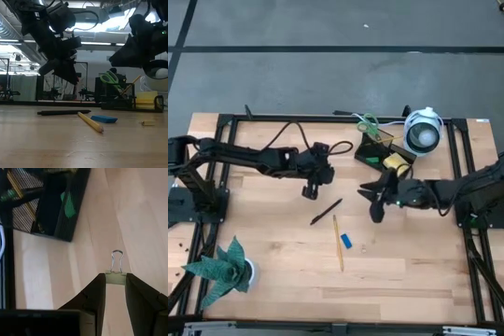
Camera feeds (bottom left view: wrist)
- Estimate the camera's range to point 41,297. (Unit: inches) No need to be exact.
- Approximately 11 inches.
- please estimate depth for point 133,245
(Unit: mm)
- It's about 189 millimeters away.
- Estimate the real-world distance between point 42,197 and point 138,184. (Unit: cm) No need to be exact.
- About 16 centimeters apart.
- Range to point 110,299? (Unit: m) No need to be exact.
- About 0.20 meters.
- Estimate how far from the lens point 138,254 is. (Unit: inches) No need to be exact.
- Looks like 7 inches.
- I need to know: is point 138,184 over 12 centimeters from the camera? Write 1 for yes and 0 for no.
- 1
